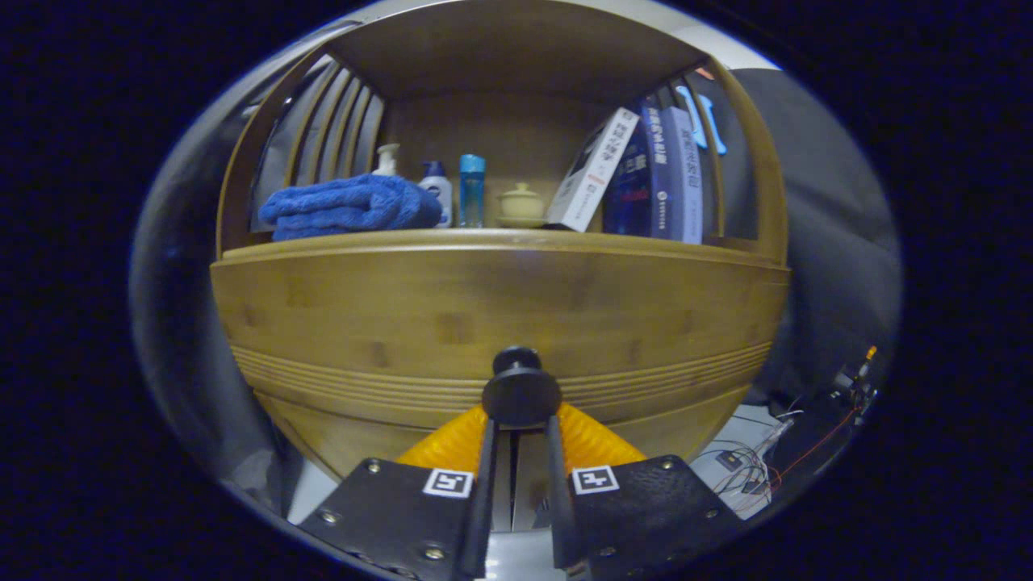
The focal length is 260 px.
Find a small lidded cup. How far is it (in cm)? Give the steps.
Pixel: (522, 204)
Edges: (499, 204), (544, 206)
Span in pixels = √((544 - 499)² + (206 - 204)²) = 45 px
True span ≈ 6.6 cm
Depth = focal length · true span / span in pixels = 260 · 6.6 / 45 = 38.1 cm
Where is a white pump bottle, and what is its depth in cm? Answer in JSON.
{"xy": [437, 186], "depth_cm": 37.0}
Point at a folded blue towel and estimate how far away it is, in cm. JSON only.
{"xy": [346, 206], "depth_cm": 17.3}
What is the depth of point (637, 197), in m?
0.34
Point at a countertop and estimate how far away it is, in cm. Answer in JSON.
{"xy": [492, 239], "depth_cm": 12.9}
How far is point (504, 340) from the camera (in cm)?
14.0
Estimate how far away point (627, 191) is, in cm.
36.8
